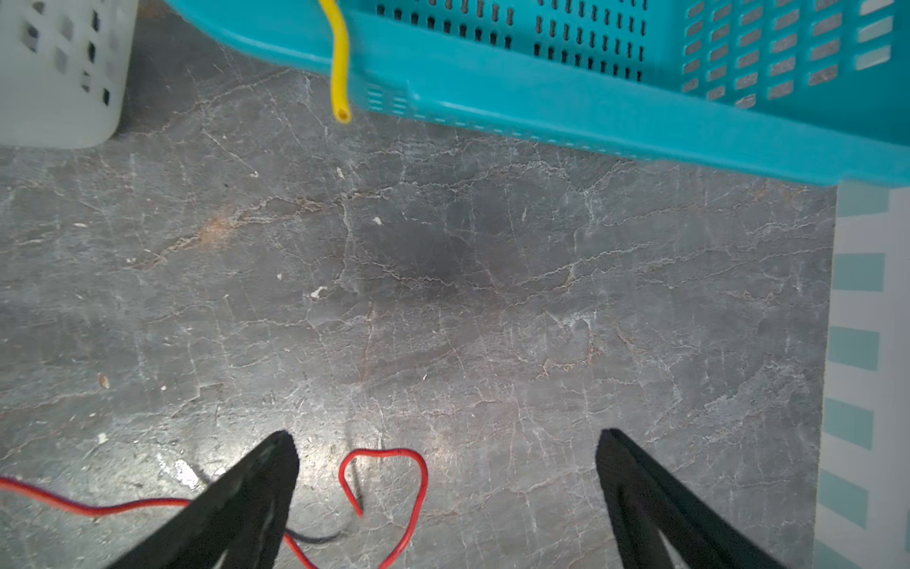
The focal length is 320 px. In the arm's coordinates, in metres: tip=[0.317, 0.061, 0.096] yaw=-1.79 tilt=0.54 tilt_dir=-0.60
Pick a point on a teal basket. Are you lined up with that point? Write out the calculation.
Teal basket: pixel (769, 87)
Spot straight below the gripper: (415, 376)
Gap right in the picture ≈ 0.168 m
Gap up in the picture ≈ 0.141 m
Picture right, in the arm's axes = (cos(yaw), sin(yaw)) = (cos(-1.79), sin(-1.79)) = (-0.217, -0.976)
Picture up, in the arm's axes = (-sin(yaw), cos(yaw)) = (0.976, -0.217)
Move = gap right × picture right + gap up × picture up = 0.168 × (-0.217, -0.976) + 0.141 × (0.976, -0.217) = (0.101, -0.195) m
Target = tip + move = (0.317, 0.061) + (0.101, -0.195) = (0.418, -0.134) m
Length of the move = √(0.101² + (-0.195)²) = 0.220 m
Lined up (within 0.02 m)? 0.220 ≥ 0.02, so no
